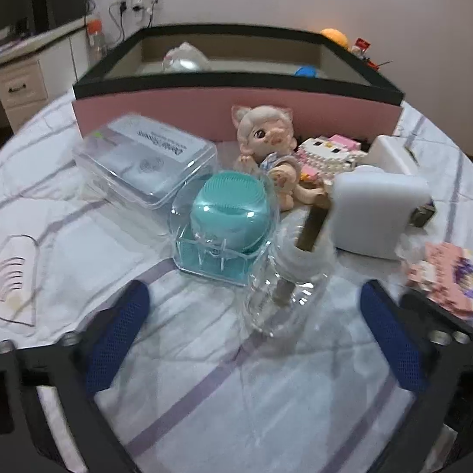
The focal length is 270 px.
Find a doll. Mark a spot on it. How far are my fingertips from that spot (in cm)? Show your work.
Where the fingertips would meet: pixel (252, 276), depth ≈ 13.1 cm
Doll: pixel (264, 127), depth ≈ 17.5 cm
Ahead = object depth − fingertip depth = 17.5 − 13.1 = 4.4 cm
Right of the fingertips ≈ 0.9 cm
Down from the fingertips ≈ -8.8 cm
Distance = √(ahead² + right² + down²) = √(4.4² + 0.9² + (-8.8)²) = 9.9 cm
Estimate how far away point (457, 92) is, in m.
1.272
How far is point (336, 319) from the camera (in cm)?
12.0
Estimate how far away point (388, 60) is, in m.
1.195
